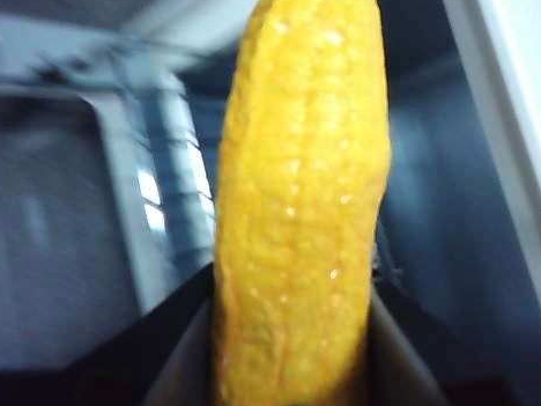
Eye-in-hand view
So which is further, the spot at (90, 187) or the spot at (447, 401)?
Answer: The spot at (90, 187).
Where along the depth axis is the spot at (393, 302), counting from the camera?
Answer: 4.2 inches.
The spot at (183, 126) nearer to the lens than the spot at (475, 368)? Answer yes or no.
Answer: No.
The spot at (59, 181) and the spot at (444, 285): which of them is farther from the lens?
Answer: The spot at (444, 285).
For the log: distance between the spot at (393, 302) and the spot at (447, 401)?
Answer: 1.3 inches.
